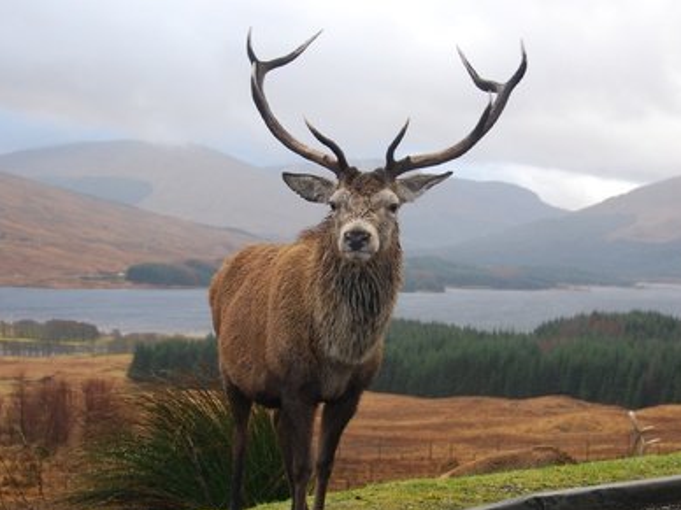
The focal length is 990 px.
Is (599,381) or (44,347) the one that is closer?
(599,381)

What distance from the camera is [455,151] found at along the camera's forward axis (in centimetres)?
736

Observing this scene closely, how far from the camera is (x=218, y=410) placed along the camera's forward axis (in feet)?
35.0

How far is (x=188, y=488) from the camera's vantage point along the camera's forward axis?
1030cm

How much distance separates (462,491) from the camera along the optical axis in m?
8.81

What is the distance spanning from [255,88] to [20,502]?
6.30 metres

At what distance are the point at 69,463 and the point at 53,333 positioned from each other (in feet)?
185

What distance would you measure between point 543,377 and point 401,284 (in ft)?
142

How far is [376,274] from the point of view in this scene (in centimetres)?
689

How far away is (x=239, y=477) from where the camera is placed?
783cm

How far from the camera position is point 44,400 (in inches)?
1090

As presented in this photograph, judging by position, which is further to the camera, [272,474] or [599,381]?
[599,381]

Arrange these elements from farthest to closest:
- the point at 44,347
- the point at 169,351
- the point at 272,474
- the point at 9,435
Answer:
the point at 44,347 → the point at 169,351 → the point at 9,435 → the point at 272,474

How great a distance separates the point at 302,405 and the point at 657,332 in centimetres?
5864

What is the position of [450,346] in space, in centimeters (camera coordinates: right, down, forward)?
(577, 480, 5192)

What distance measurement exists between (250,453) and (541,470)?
119 inches

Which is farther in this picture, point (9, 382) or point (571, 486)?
point (9, 382)

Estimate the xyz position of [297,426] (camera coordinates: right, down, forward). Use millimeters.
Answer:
(-288, 1157, 6681)

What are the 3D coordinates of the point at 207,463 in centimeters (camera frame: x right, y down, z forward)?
(-137, 217, 1033)

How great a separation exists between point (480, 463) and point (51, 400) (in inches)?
706

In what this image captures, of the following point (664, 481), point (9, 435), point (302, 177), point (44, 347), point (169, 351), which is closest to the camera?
point (302, 177)

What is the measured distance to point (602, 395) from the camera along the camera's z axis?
4674cm

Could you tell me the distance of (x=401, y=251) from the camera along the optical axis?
728cm
